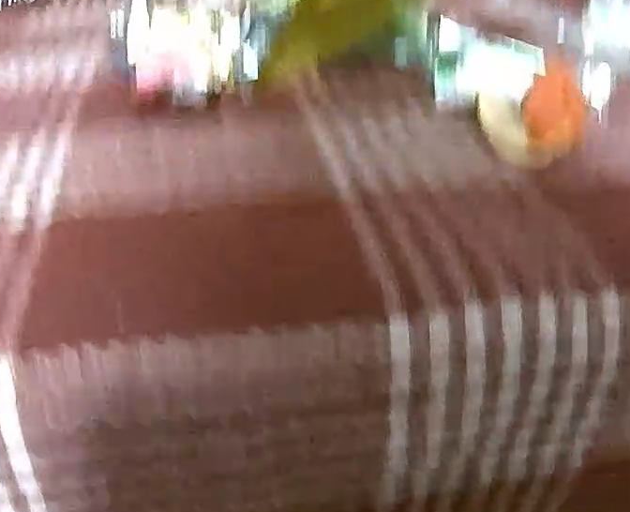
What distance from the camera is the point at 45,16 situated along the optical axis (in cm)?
56.7

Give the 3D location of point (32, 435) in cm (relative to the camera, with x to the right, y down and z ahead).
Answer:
(-9.2, 5.3, 20.5)

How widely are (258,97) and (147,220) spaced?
0.139 m

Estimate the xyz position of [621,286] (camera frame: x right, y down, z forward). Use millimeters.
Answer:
(112, 9, 241)

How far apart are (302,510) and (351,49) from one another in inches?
11.18

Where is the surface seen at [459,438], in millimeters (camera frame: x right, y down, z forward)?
(51, 65, 242)

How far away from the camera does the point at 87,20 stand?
0.548 m

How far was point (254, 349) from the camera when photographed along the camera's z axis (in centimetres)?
21.7

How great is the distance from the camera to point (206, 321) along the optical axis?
222 millimetres

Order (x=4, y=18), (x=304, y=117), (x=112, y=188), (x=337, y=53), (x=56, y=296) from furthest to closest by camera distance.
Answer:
1. (x=4, y=18)
2. (x=337, y=53)
3. (x=304, y=117)
4. (x=112, y=188)
5. (x=56, y=296)

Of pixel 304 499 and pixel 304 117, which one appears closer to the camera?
pixel 304 499

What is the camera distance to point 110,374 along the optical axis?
0.209m

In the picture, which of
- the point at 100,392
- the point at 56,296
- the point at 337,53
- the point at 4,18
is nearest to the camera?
the point at 100,392

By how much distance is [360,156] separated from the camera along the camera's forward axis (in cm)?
32.2

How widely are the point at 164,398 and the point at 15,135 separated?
0.673 feet

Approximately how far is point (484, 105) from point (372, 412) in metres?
0.181

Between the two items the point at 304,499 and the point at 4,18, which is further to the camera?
the point at 4,18

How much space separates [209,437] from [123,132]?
182 millimetres

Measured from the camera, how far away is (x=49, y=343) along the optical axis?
0.694 ft

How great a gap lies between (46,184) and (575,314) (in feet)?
0.750

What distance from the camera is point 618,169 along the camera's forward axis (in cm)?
32.6

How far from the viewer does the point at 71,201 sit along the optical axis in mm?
283

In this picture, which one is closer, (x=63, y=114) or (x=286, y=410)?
(x=286, y=410)
